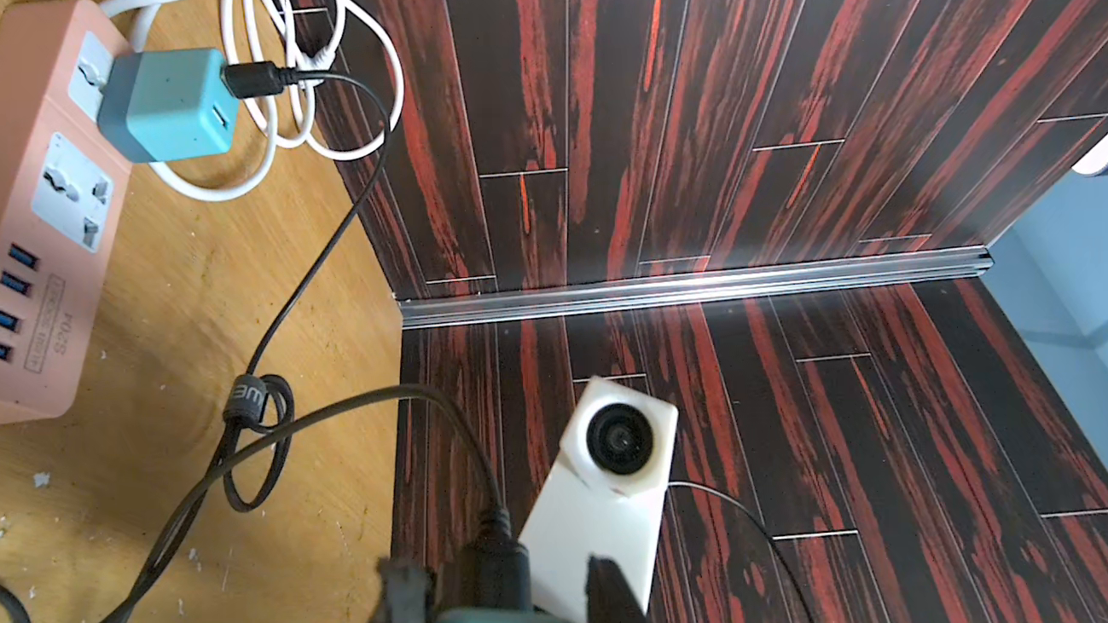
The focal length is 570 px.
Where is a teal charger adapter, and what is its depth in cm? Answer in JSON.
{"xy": [171, 105], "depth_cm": 24.2}
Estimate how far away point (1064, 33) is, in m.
0.58
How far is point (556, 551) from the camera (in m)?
0.17
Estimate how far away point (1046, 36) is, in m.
0.58
